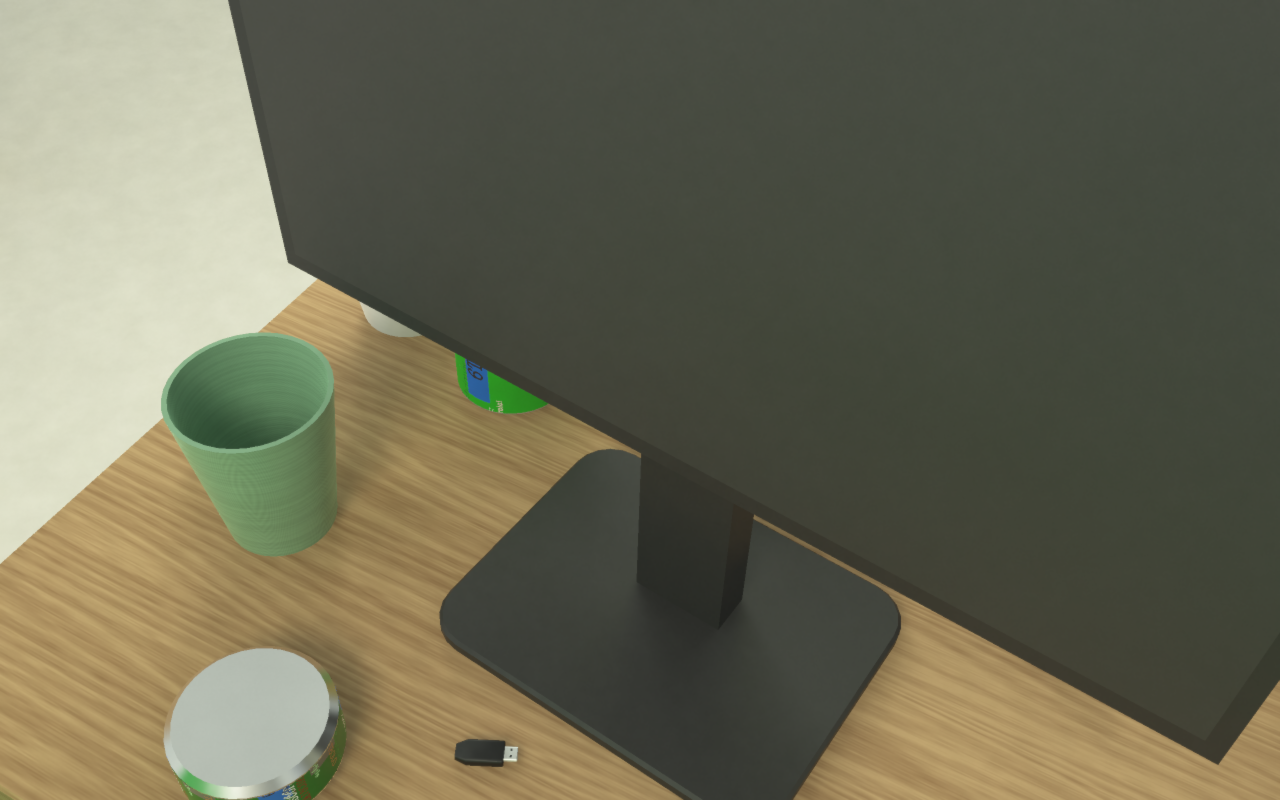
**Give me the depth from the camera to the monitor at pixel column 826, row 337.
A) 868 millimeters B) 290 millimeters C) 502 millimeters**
C)

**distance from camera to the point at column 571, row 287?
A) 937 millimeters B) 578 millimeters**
B)

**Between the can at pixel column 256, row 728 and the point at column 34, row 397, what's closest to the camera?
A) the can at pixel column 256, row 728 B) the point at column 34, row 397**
A)

